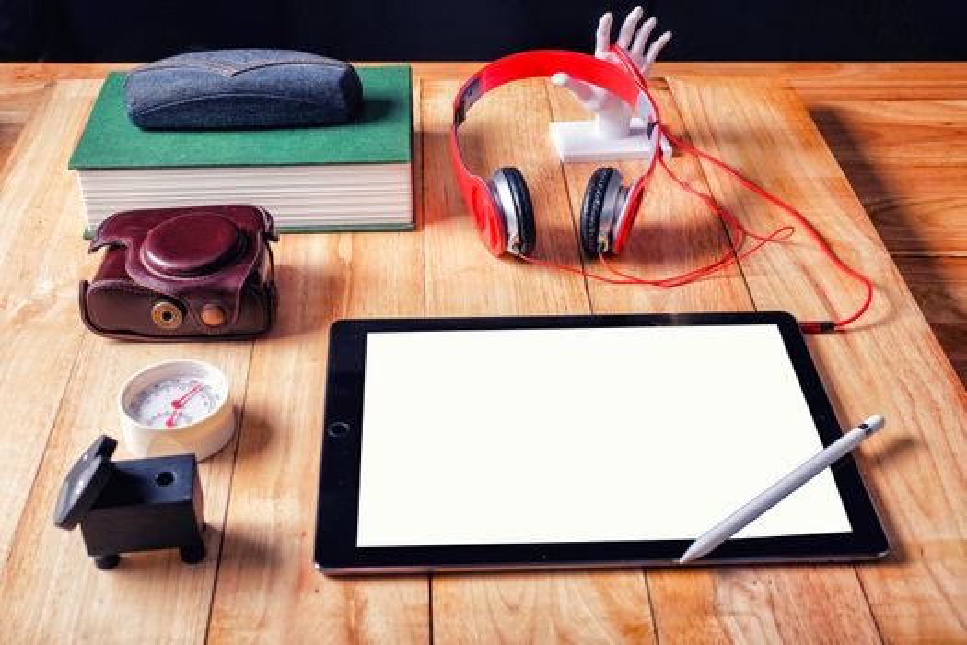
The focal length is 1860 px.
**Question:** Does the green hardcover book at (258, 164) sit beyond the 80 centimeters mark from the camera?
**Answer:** Yes.

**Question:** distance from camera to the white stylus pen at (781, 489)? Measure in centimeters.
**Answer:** Approximately 106.3 centimeters.

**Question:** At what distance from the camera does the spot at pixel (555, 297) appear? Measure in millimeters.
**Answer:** Approximately 1229 millimeters.

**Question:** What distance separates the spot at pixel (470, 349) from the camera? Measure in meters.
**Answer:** Approximately 1.178 meters.

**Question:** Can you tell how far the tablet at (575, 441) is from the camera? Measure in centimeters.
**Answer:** Approximately 111.8 centimeters.

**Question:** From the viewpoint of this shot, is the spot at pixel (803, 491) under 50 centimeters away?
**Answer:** No.

